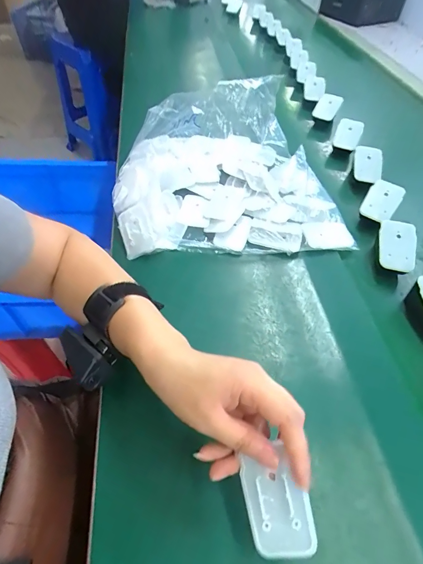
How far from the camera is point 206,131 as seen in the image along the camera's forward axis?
50.7 centimetres

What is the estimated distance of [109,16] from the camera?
1089 mm

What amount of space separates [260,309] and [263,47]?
876 mm

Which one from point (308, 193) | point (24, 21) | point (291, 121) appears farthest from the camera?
point (24, 21)

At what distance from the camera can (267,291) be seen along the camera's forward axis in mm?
390

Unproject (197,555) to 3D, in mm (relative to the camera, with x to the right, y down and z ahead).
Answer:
(-10, 205, 246)

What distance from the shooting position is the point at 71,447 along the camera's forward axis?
379 mm

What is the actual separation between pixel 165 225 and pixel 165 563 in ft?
1.121

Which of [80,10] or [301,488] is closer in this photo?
[301,488]

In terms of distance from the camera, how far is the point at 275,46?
2.722ft

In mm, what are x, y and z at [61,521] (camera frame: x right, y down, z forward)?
(-147, 236, 322)

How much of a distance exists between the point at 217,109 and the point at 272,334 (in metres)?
0.357

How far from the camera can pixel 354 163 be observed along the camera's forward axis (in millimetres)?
539

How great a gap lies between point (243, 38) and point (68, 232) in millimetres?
988

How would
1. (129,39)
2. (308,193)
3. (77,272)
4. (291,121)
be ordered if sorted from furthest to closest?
(129,39)
(291,121)
(308,193)
(77,272)

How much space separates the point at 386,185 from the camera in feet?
1.479

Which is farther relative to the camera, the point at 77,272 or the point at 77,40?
the point at 77,40

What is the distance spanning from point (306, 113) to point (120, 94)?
2.623ft

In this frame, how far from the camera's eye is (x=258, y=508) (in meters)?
0.231

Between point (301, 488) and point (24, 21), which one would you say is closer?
point (301, 488)

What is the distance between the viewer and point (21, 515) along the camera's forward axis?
28.7cm

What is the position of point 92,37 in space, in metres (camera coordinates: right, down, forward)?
(-0.412, -0.849, 1.136)

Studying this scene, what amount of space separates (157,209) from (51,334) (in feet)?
1.118
